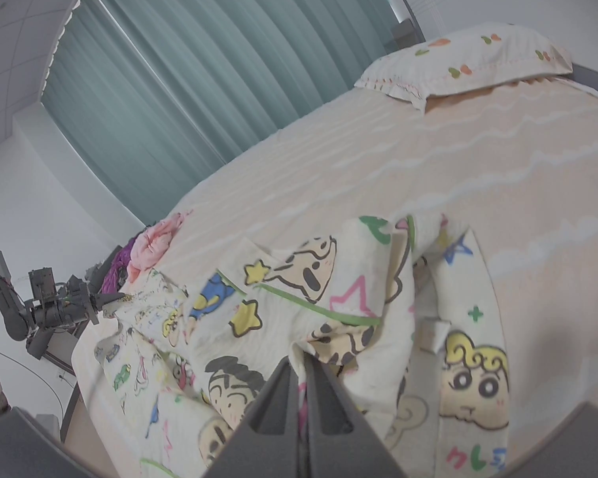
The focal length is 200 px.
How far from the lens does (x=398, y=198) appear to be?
17.5 cm

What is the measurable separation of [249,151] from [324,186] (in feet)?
3.359

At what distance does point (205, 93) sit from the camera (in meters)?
1.284

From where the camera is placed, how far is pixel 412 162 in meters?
0.203

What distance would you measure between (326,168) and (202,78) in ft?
5.231

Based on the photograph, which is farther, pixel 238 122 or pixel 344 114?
pixel 238 122

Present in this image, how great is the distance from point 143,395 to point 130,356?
4.08 inches

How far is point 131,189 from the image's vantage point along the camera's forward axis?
193.3cm

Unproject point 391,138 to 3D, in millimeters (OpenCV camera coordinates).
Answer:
(136, -148, 269)

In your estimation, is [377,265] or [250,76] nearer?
[377,265]

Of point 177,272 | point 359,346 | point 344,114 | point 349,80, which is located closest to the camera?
point 359,346

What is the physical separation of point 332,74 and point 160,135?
1.497m

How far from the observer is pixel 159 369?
0.519 feet

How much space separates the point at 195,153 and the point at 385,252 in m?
1.962

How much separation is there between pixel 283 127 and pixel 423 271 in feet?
5.200

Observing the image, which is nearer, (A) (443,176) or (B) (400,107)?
(A) (443,176)

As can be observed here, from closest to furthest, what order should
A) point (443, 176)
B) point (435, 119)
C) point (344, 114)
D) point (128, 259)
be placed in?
point (443, 176) < point (435, 119) < point (344, 114) < point (128, 259)

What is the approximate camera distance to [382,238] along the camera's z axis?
0.252 ft

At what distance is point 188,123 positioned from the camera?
1444 mm

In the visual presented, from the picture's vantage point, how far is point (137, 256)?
56.9 centimetres

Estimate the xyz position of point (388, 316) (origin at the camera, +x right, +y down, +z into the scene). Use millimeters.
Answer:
(35, 30, 73)

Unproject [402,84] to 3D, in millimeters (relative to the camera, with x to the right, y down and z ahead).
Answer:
(209, -316, 330)

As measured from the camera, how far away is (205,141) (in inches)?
60.68
